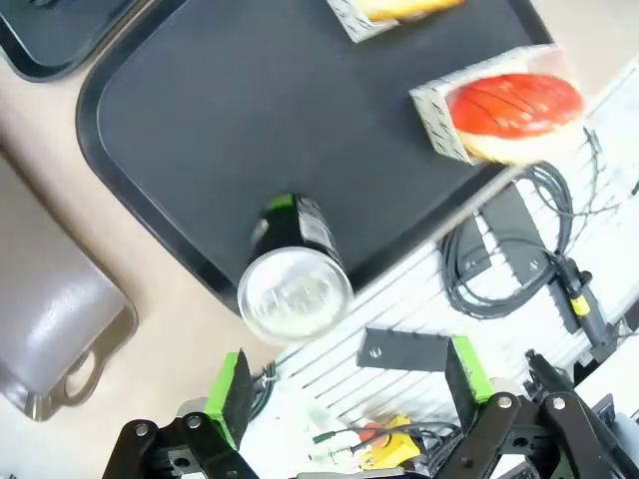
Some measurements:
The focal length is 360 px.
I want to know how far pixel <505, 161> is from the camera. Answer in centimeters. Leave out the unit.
18.7
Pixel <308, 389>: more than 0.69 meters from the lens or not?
Nope.
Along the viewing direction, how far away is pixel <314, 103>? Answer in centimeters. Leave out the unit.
23.8
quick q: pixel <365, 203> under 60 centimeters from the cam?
Yep.
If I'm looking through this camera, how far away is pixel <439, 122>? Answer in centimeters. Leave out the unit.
21.6
